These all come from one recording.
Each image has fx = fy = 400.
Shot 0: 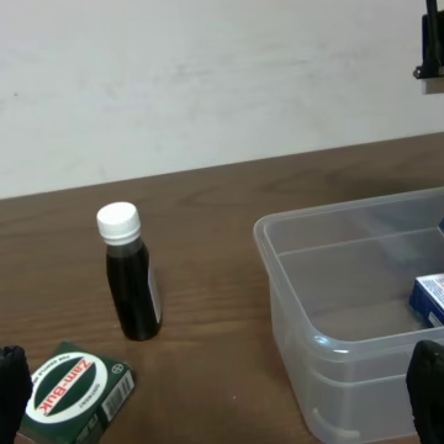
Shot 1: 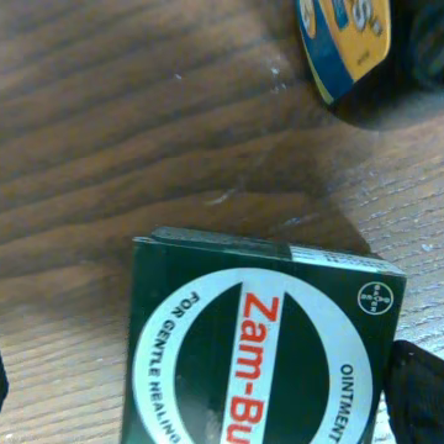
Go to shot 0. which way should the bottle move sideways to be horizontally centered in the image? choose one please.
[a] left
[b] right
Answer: [b]
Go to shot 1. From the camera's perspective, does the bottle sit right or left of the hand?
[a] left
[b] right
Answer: [b]
